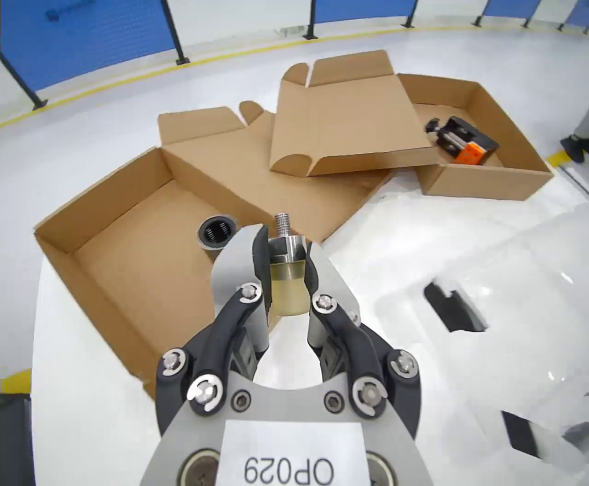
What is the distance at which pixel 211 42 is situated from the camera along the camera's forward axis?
2009 millimetres

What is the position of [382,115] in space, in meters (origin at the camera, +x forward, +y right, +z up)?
(0.400, 0.181, 0.243)

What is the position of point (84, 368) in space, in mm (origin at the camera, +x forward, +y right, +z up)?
(245, -241, -147)

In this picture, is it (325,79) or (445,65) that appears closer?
(325,79)

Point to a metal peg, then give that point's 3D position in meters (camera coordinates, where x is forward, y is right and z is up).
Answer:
(286, 280), at (0.143, 0.001, -0.023)

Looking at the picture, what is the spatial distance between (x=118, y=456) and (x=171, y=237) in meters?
0.267

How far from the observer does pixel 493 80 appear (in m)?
1.905

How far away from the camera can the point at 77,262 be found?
0.311 metres

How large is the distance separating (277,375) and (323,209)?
0.705ft

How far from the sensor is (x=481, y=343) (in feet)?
0.867

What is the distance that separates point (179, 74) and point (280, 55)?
0.967 m

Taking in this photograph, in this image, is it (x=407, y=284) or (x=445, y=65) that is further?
(x=445, y=65)

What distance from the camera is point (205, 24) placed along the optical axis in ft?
6.140

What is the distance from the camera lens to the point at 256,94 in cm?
172.6

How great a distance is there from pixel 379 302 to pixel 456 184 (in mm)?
249

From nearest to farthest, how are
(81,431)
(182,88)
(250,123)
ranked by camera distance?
(81,431)
(250,123)
(182,88)

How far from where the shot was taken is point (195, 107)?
1.639m

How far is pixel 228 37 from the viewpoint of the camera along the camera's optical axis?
6.648ft
